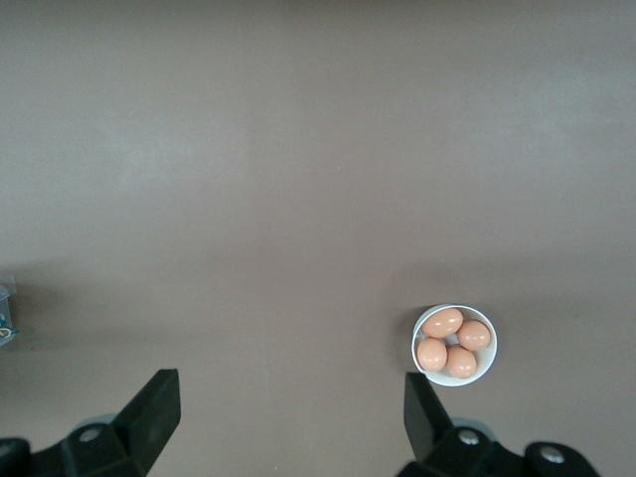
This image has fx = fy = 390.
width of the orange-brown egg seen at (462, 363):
4 cm
